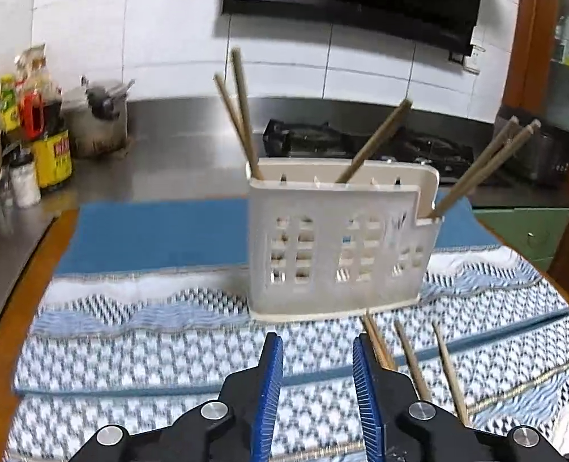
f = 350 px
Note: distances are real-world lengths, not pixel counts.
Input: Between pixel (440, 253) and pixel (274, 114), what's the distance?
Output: Around 788 millimetres.
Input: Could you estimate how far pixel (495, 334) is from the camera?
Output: 326 millimetres.
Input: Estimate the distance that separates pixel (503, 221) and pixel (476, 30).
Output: About 832 millimetres.
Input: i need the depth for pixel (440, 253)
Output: 469 millimetres from the camera.
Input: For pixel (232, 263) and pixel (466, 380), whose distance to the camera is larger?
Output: Pixel (232, 263).
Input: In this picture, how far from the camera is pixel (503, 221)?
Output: The camera is 861 millimetres from pixel (503, 221).
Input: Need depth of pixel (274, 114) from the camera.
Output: About 1090 millimetres from the camera.
